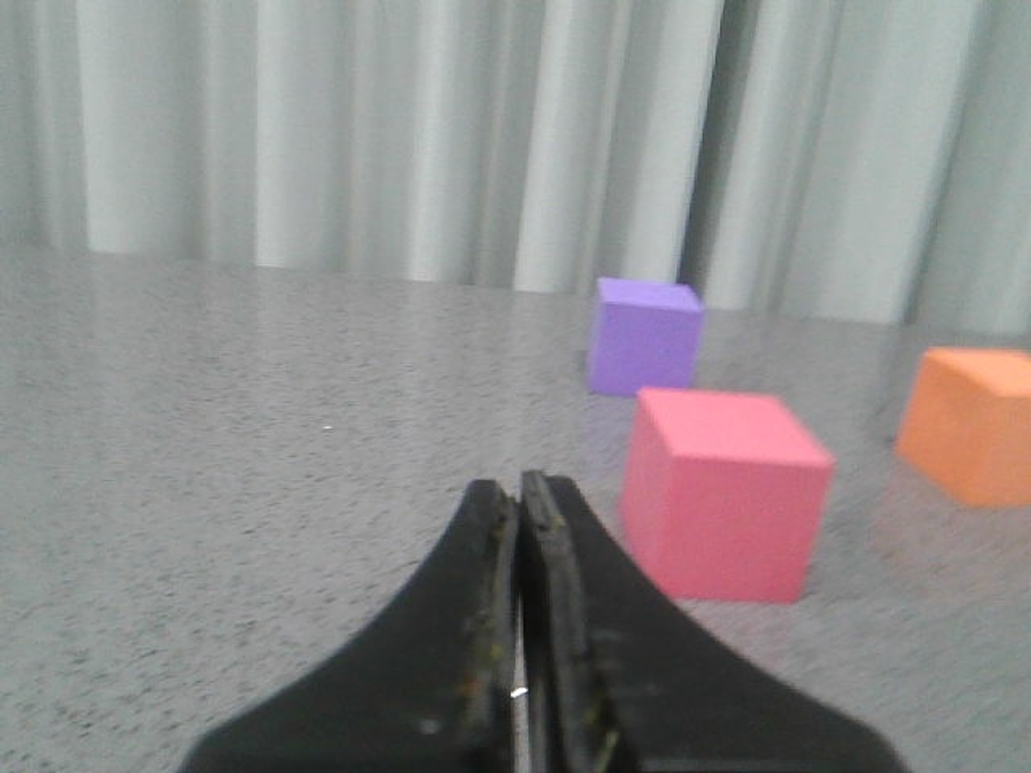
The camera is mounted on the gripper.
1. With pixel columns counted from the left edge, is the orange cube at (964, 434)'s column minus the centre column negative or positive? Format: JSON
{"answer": "positive"}
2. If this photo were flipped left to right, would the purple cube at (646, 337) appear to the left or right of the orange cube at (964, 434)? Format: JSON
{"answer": "right"}
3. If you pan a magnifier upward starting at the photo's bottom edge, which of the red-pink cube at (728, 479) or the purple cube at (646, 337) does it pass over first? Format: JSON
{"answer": "the red-pink cube"}
